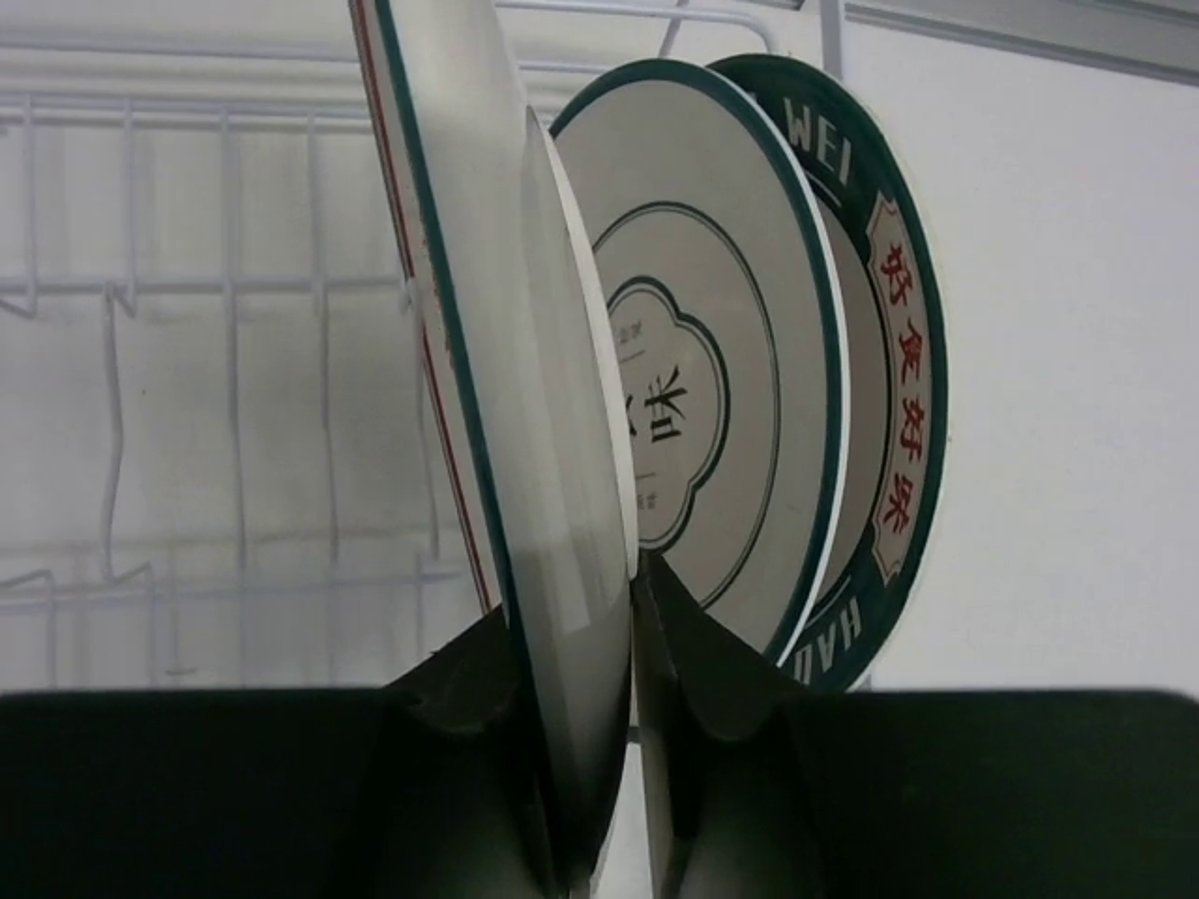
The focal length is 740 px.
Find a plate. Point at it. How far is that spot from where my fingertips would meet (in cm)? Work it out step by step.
Where the fingertips would meet: pixel (599, 565), depth ≈ 14.9 cm
Plate: pixel (697, 205), depth ≈ 18.0 cm
Forward = object depth - fingertip depth = 18.0 - 14.9 = 3.1 cm
Right of the fingertips ≈ 2.3 cm
Down from the fingertips ≈ -8.4 cm
Straight-line distance = √(forward² + right² + down²) = √(3.1² + 2.3² + (-8.4)²) = 9.2 cm
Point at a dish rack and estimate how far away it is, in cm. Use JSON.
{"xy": [227, 515], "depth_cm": 27.9}
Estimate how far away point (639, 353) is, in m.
0.207
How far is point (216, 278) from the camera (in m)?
0.280
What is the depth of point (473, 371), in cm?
7.8
